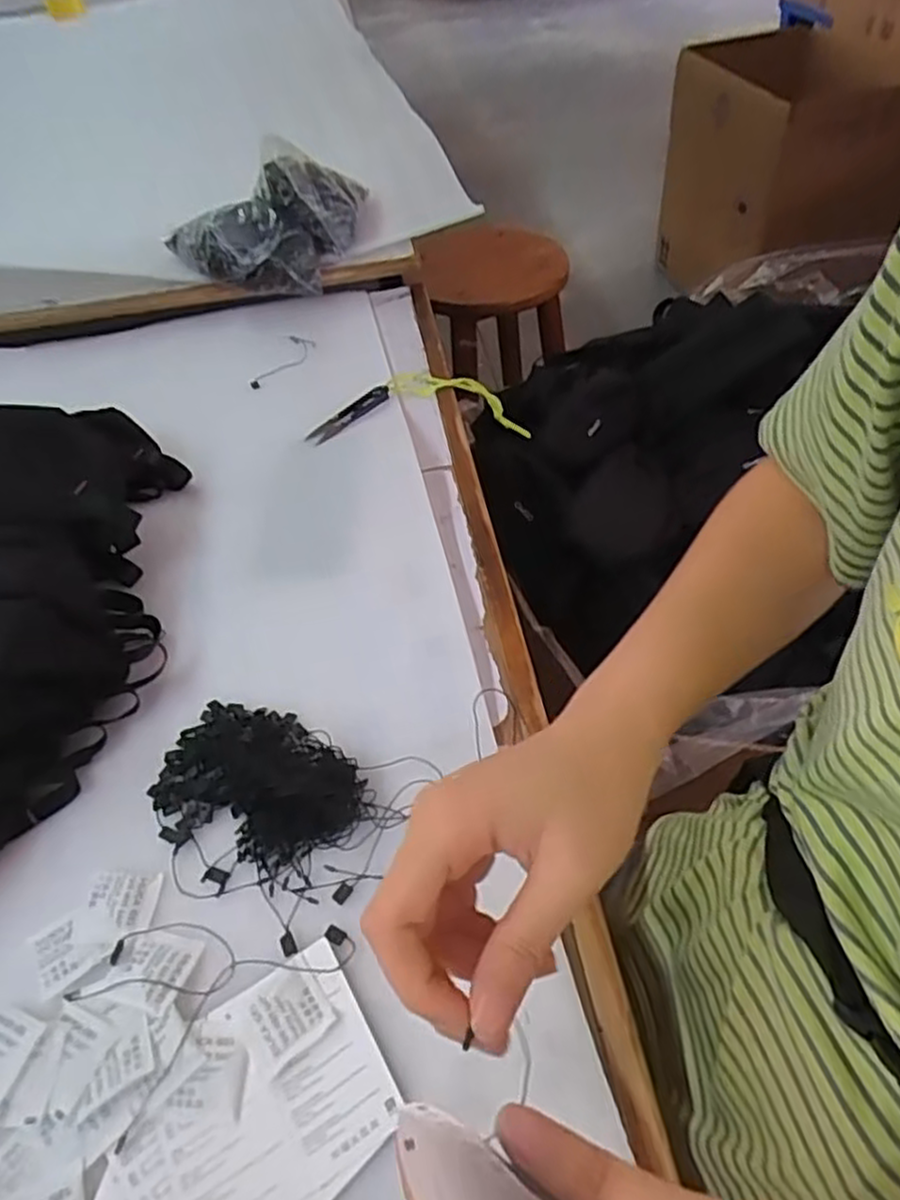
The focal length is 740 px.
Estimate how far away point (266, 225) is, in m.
0.749
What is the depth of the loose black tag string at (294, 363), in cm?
74.8
